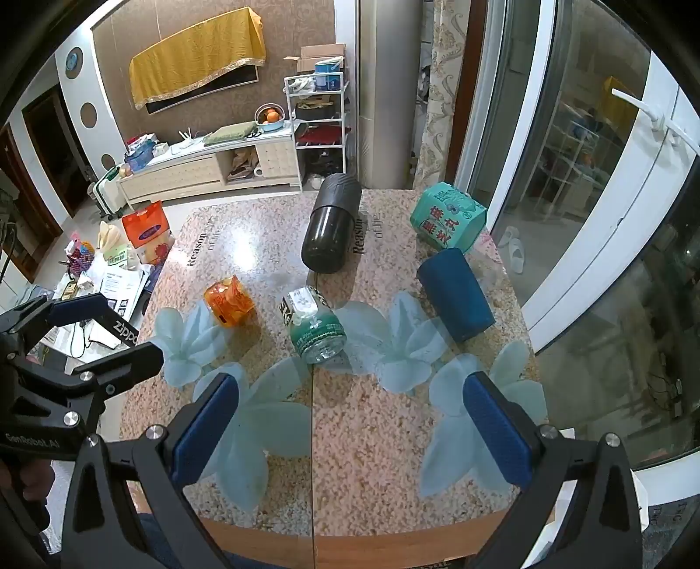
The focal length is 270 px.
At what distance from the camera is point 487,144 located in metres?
1.256

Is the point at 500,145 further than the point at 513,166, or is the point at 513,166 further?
the point at 500,145

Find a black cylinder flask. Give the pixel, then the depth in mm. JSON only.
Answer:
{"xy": [331, 228], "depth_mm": 385}

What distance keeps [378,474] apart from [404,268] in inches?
12.01

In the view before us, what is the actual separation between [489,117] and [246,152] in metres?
1.670

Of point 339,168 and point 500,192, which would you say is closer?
point 500,192

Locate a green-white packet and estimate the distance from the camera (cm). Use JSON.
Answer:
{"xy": [313, 324], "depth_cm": 30.1}

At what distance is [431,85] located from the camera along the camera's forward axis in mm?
1016

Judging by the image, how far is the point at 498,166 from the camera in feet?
4.500

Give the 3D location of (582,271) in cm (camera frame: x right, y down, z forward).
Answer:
(60.0, -6.8, 50.7)

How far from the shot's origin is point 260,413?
0.305m

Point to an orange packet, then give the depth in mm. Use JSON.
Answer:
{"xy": [229, 301], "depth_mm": 328}

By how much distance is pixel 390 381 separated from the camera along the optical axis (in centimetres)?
32.8

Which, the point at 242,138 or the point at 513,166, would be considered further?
the point at 242,138

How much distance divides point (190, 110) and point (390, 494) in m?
2.455

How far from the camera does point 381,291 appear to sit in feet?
1.317

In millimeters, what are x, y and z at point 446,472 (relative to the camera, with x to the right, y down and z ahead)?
(114, 212, 259)

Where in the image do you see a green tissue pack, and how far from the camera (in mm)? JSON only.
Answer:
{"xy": [449, 217], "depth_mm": 367}

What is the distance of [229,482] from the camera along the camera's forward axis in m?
0.252

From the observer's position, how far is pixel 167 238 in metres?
0.797

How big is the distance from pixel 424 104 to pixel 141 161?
7.021ft
